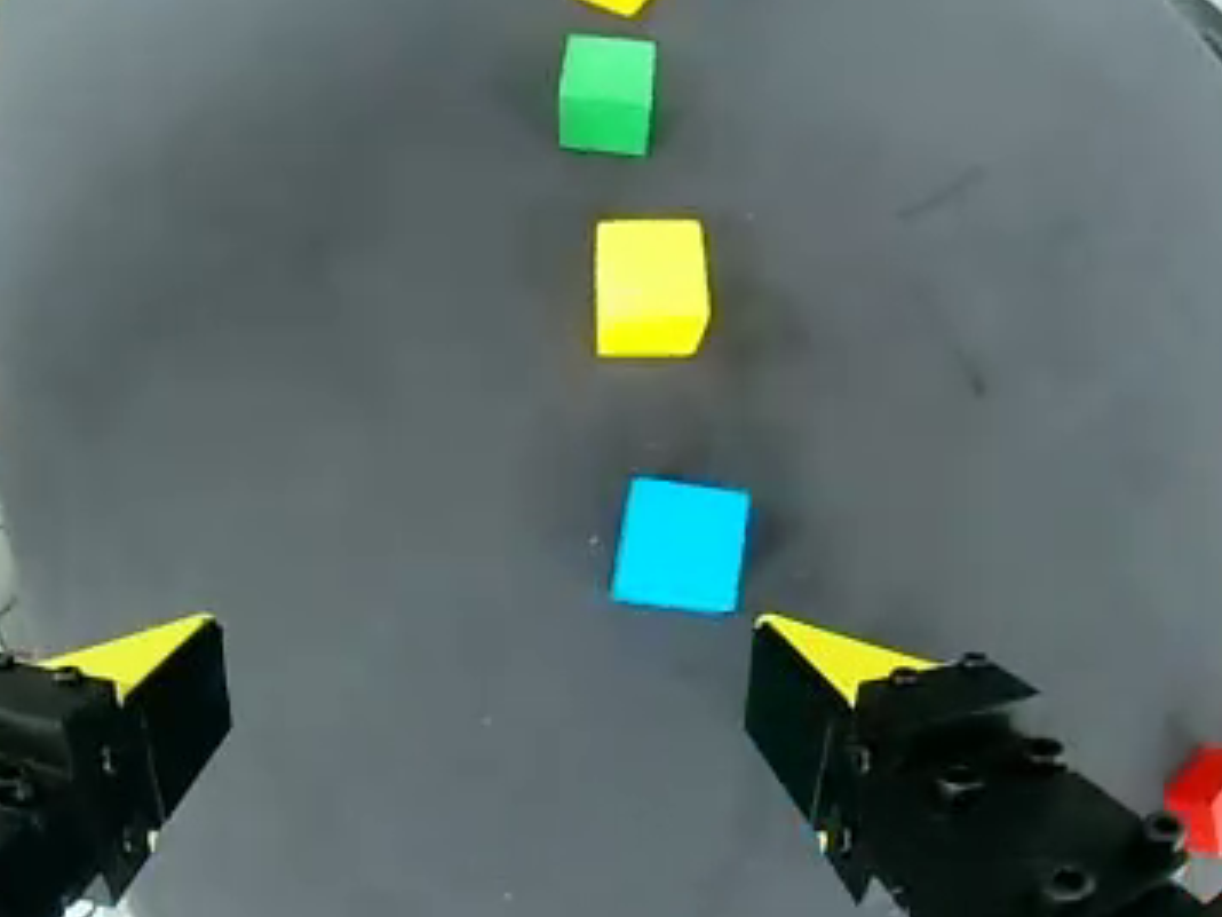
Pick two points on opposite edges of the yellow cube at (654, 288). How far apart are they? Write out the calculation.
Actual size ≈ 3.1 cm
Edges: (595, 288), (708, 288)
Size in pixels = 708 - 595 = 113 px
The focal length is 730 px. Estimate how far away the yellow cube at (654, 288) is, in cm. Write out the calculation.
Depth = focal length × actual size / size in pixels = 730 × 3.1 / 113 = 20.0 cm
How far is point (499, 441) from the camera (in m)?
0.22
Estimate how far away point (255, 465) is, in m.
0.22
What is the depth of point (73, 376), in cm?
23.7
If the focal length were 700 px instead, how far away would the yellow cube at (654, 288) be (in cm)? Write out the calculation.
Depth = focal length × actual size / size in pixels = 700 × 3.1 / 113 = 19.2 cm
